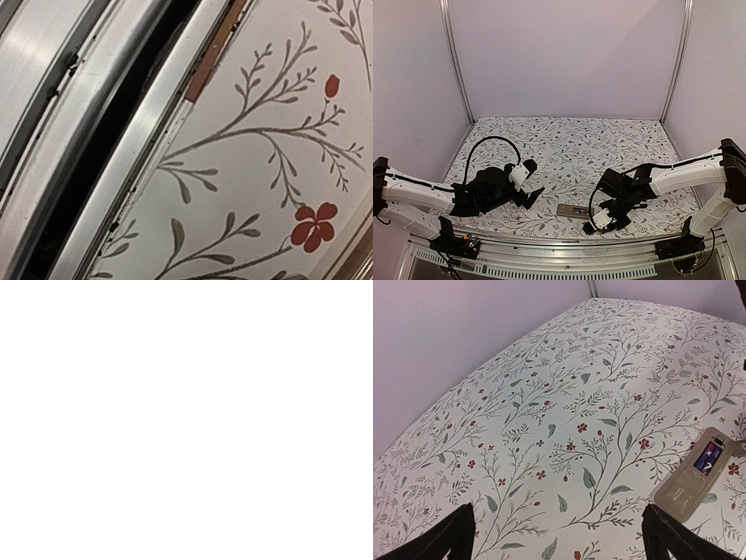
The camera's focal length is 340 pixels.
Measured from the camera, point (348, 128) is 4.4 in away.
Measured from the camera, point (372, 220) is 4.2 in away.
Measured from the camera, point (328, 210) is 4.4 in away.
Measured from the camera, point (54, 96) is 4.0 in away.
Measured from the camera, point (209, 246) is 4.2 in away.
Measured from the camera, point (264, 136) is 4.3 in away.
